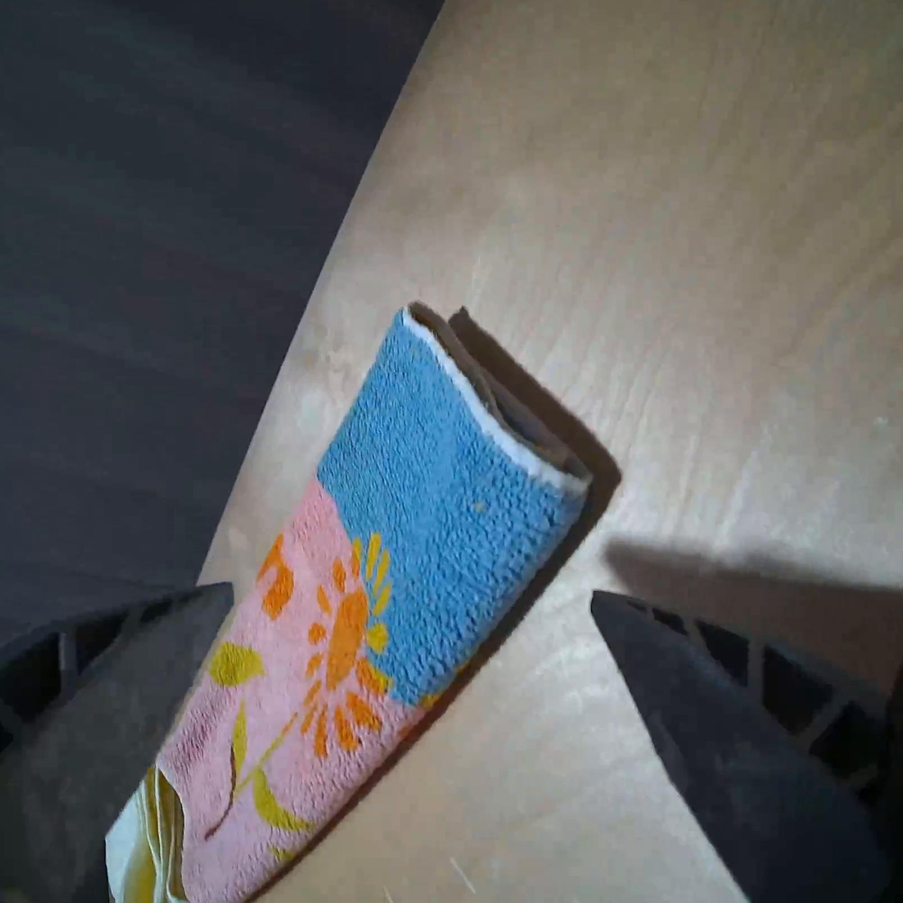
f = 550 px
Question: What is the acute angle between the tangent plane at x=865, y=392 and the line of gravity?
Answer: 90 deg

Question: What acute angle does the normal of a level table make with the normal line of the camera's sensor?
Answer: 54 deg

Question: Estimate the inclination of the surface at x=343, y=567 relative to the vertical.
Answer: 87 deg

